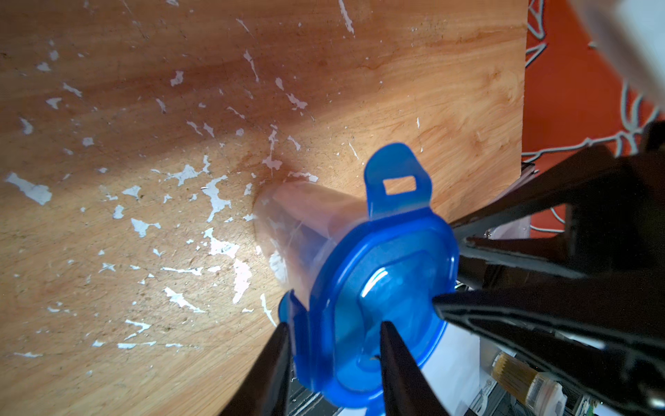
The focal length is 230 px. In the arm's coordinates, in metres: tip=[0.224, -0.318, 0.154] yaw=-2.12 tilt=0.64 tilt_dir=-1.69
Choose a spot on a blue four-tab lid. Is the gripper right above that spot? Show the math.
Blue four-tab lid: at (382, 287)
Spot straight below the gripper: (336, 333)
Error right in the image: about 0.022 m
Error up in the image: about 0.012 m
Image right, in the arm's axes = (cos(yaw), sin(yaw)) = (cos(-2.12), sin(-2.12)) = (-0.522, -0.853)
Image up, in the arm's axes = (-sin(yaw), cos(yaw)) = (0.853, -0.522)
Move = error right * image right + error up * image up = 0.022 * (-0.522, -0.853) + 0.012 * (0.853, -0.522) = (-0.001, -0.025) m
New position = tip + move = (0.224, -0.318) + (-0.001, -0.025) = (0.223, -0.343) m
Length of the move = sqrt((-0.001)^2 + (-0.025)^2) = 0.025 m
Lined up (within 0.02 m)? 0.025 >= 0.02, so no
